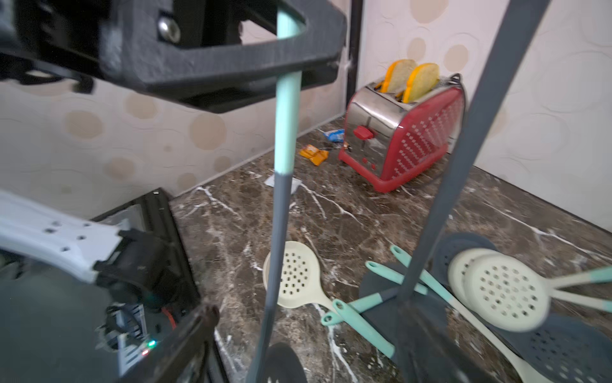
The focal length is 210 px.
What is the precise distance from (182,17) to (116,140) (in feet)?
1.882

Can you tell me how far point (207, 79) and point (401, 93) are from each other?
492 mm

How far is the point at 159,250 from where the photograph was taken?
1.094 ft

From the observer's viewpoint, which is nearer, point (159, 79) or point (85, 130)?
point (159, 79)

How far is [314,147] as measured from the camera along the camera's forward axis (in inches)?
25.82

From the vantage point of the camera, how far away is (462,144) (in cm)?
17.9

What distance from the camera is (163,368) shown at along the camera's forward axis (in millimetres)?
61

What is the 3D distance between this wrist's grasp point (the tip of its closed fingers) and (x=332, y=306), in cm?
29.2

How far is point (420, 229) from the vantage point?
46.2cm

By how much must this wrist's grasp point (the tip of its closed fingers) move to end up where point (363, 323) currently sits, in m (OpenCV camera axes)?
(0.088, 0.137, 0.228)

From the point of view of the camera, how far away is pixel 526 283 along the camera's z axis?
1.040ft

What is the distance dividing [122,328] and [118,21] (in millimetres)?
462

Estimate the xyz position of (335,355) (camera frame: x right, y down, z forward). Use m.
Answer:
(0.046, 0.235, 0.326)

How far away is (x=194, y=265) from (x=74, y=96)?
0.388 meters

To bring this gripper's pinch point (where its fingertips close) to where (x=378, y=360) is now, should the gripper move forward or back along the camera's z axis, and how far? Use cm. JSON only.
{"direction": "forward", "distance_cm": 22.4}

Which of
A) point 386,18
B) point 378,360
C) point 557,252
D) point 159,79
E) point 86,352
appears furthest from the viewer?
point 386,18

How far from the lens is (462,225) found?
0.460 meters

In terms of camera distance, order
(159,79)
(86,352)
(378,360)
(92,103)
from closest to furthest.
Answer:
(159,79) < (378,360) < (86,352) < (92,103)

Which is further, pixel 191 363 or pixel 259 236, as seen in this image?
pixel 259 236

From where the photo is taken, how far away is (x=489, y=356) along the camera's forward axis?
31.5cm

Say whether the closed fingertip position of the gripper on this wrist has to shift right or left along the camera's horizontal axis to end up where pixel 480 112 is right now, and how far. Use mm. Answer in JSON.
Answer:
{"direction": "right", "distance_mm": 131}

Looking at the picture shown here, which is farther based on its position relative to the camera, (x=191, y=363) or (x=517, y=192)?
(x=517, y=192)

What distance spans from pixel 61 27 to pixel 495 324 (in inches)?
19.60

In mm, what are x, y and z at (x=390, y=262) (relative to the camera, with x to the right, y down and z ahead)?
(167, 131, 418)

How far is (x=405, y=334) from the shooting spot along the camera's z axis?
0.083m

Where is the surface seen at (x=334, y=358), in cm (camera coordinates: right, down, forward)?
(4.5, 23.8, 32.4)
